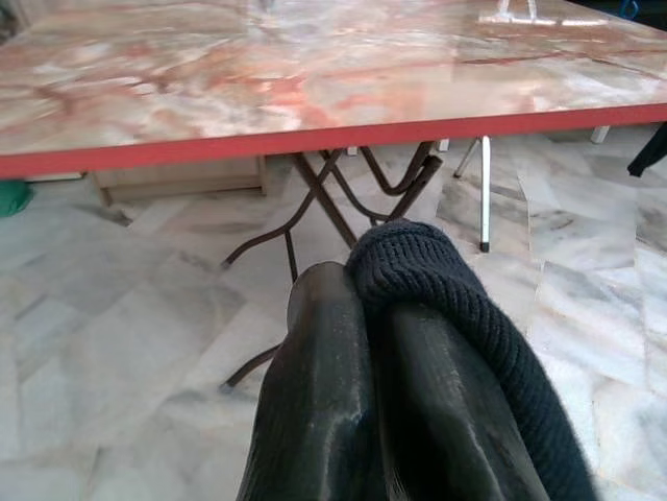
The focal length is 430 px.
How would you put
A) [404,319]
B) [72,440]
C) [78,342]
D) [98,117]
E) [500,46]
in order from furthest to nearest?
[78,342], [72,440], [500,46], [98,117], [404,319]

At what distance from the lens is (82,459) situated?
0.820m

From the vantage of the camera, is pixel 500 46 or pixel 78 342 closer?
pixel 500 46

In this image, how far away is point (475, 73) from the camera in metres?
0.412

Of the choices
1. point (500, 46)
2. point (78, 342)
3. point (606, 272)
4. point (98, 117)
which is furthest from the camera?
point (606, 272)

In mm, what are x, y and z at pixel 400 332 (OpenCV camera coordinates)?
(10, 13, 68)

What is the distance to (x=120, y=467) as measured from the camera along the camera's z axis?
0.812 metres

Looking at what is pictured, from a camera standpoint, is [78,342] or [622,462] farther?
[78,342]

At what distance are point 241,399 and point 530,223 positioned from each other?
1.102 meters

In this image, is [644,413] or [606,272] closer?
[644,413]

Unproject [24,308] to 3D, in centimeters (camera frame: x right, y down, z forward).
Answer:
(-82.3, 15.2, 110.6)

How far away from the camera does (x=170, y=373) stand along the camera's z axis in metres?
0.961

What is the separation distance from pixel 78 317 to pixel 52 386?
0.655 feet

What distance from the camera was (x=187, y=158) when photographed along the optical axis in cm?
31.1

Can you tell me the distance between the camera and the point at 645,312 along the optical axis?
1.151 meters

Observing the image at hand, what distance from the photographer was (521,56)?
451 millimetres

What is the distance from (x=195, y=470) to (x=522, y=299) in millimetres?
917

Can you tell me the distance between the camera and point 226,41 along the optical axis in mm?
477

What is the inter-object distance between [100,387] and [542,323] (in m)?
1.087

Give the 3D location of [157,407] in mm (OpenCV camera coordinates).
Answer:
(-383, 335, 898)

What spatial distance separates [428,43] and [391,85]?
0.146 meters

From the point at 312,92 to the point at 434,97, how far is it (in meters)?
0.106

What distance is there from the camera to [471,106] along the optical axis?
0.356 m
